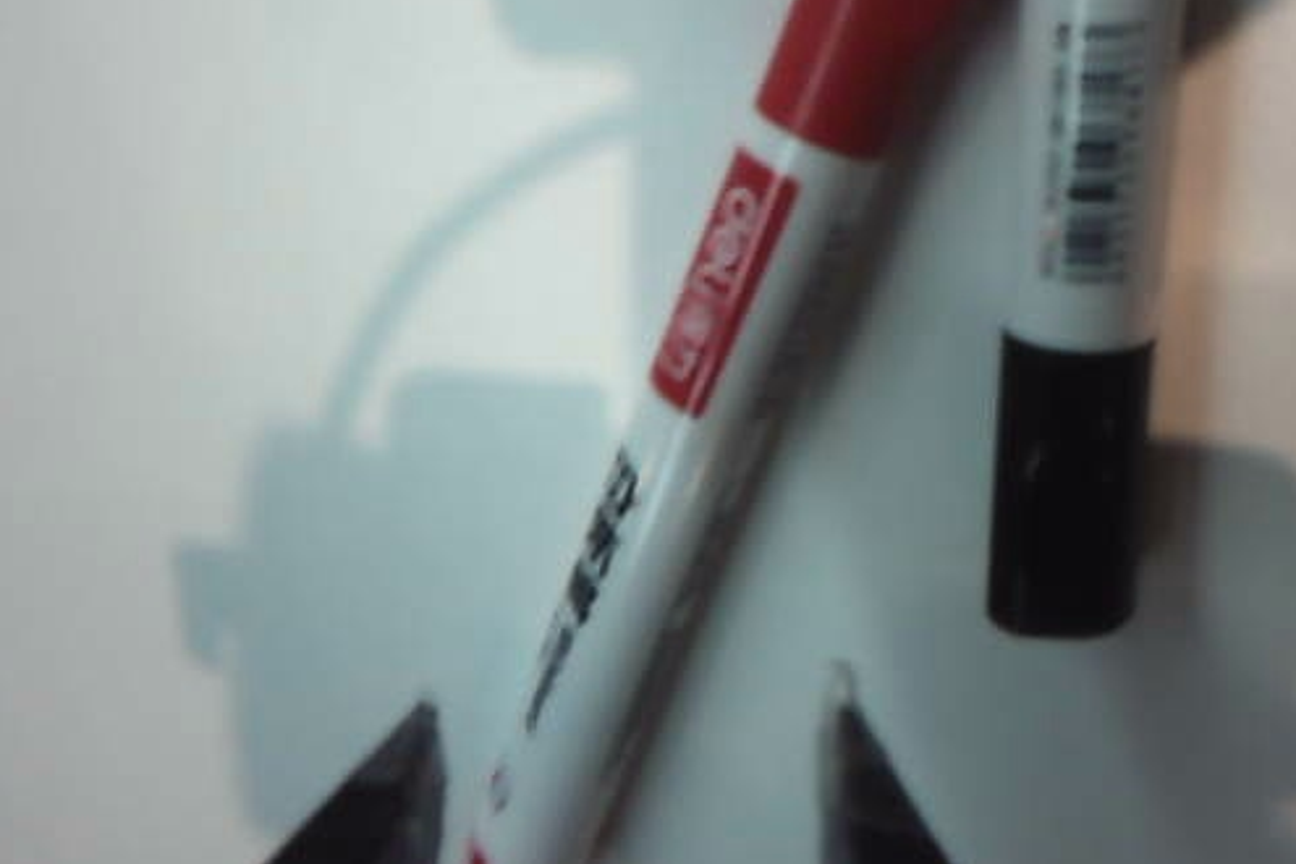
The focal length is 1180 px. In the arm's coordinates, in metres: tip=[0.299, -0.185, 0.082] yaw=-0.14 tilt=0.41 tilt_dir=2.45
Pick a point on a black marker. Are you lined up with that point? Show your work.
Black marker: pixel (1080, 168)
Where the gripper would land: (820, 481)
Error right in the image ~ 0.026 m
Error up in the image ~ 0.042 m
Image right, in the arm's axes = (cos(yaw), sin(yaw)) = (cos(-0.14), sin(-0.14)) = (0.990, -0.140)
Image up, in the arm's axes = (-sin(yaw), cos(yaw)) = (0.140, 0.990)
Move = error right * image right + error up * image up = 0.026 * (0.990, -0.140) + 0.042 * (0.140, 0.990) = (0.032, 0.038) m
Goal = tip + move = (0.299, -0.185) + (0.032, 0.038) = (0.331, -0.147) m
Distance to move = sqrt(0.032**2 + 0.038**2) = 0.050 m
Lined up (within 0.02 m)? 0.050 >= 0.02, so no
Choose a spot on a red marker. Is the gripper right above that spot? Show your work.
Red marker: pixel (752, 302)
Where the gripper would land: (820, 481)
Error right in the image ~ -0.004 m
Error up in the image ~ 0.026 m
Image right, in the arm's axes = (cos(yaw), sin(yaw)) = (cos(-0.14), sin(-0.14)) = (0.990, -0.140)
Image up, in the arm's axes = (-sin(yaw), cos(yaw)) = (0.140, 0.990)
Move = error right * image right + error up * image up = -0.004 * (0.990, -0.140) + 0.026 * (0.140, 0.990) = (0.000, 0.026) m
Goal = tip + move = (0.299, -0.185) + (0.000, 0.026) = (0.299, -0.159) m
Distance to move = sqrt(0.000**2 + 0.026**2) = 0.026 m
Lined up (within 0.02 m)? 0.026 >= 0.02, so no
